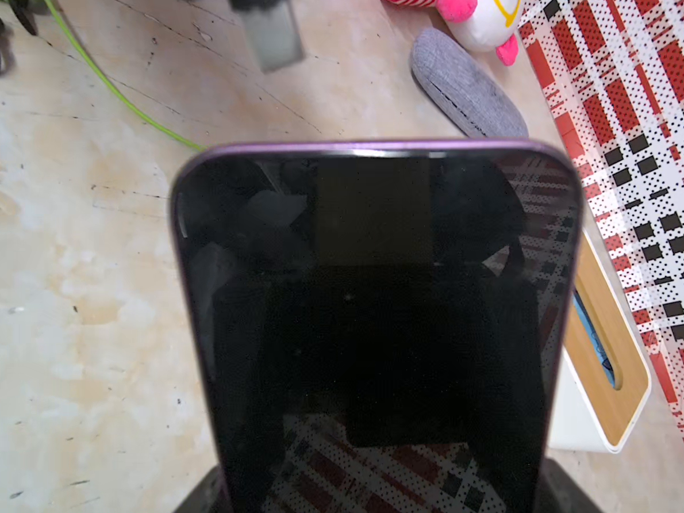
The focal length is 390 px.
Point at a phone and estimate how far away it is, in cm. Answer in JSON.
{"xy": [373, 309], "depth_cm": 7.6}
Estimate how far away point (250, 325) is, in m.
0.077
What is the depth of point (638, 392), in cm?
37.9
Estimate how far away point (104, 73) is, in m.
0.235
